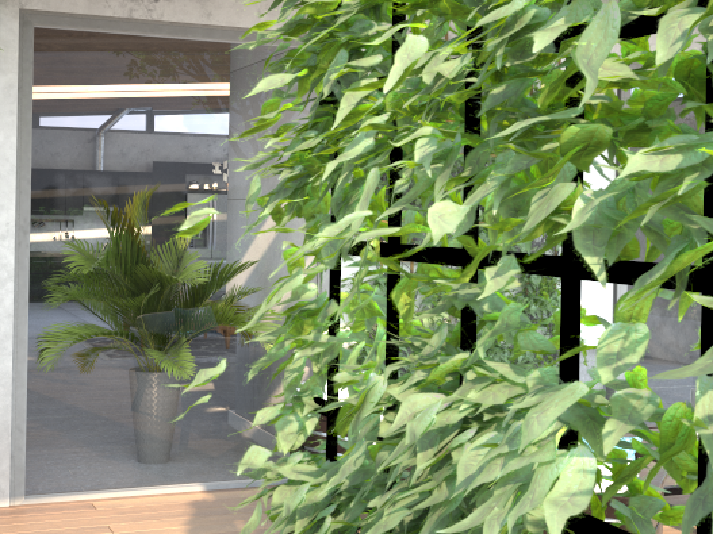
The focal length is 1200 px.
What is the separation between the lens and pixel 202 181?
689 cm

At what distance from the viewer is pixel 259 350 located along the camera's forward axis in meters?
7.07

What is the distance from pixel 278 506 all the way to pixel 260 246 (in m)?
5.45

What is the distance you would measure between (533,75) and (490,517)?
0.38 meters

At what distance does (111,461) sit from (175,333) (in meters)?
0.78

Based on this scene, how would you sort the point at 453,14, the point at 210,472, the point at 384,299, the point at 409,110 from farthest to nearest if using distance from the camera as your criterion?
the point at 210,472
the point at 384,299
the point at 409,110
the point at 453,14

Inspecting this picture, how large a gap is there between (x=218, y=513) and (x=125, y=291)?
1.33 metres

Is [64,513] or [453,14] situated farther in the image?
[64,513]

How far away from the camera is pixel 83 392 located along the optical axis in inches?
264

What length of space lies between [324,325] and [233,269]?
5442mm

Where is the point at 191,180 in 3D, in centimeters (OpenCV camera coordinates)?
(-94, -49, 687)

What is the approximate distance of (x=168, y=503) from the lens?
6633 mm

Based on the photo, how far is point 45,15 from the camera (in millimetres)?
6493

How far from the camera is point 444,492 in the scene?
3.65 ft

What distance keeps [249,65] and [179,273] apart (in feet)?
4.16

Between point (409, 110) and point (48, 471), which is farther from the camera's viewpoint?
point (48, 471)

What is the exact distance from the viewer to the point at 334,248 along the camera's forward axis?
155cm

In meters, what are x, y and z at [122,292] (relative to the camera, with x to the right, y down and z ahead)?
(-1.30, 0.14, 6.76)

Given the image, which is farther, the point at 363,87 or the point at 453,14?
the point at 363,87

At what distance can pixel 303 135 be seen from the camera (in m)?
1.48

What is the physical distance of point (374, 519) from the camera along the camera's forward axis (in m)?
1.41

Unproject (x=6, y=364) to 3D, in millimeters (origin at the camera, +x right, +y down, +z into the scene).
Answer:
(-1856, 514, 6502)

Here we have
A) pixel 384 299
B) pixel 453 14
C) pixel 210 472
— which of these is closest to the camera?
pixel 453 14
